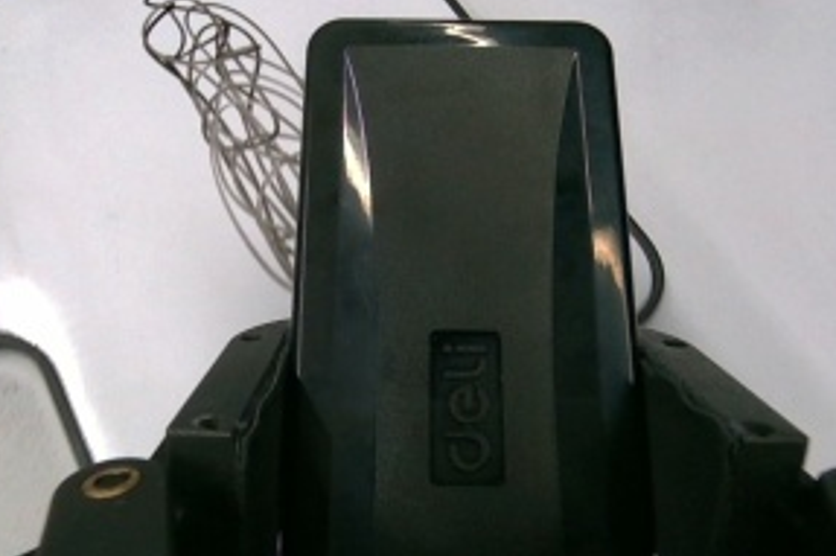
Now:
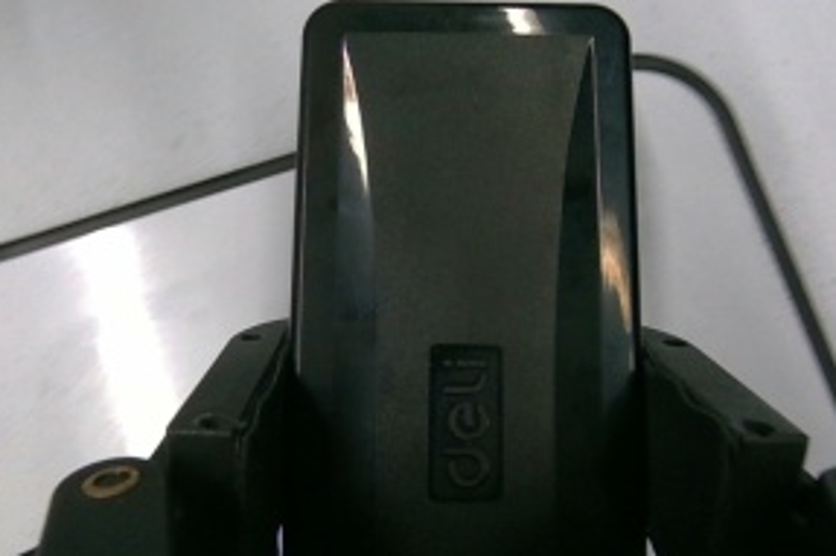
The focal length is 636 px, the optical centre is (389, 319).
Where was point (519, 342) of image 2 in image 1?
moved
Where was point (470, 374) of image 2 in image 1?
moved
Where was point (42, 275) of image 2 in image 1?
out of view
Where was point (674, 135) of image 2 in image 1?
out of view
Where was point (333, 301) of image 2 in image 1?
moved
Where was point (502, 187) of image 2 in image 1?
moved
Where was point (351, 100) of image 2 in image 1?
moved
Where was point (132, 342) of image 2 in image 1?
[51, 34]
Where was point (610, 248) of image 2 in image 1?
moved
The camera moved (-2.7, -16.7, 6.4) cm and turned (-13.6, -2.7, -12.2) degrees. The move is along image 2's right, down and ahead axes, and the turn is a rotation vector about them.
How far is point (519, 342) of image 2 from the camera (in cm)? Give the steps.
Same point in image 1: it moved, so can't triangulate
Depth: about 8.0 cm
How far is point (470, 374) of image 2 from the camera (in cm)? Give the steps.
Same point in image 1: it moved, so can't triangulate
Depth: about 7.9 cm
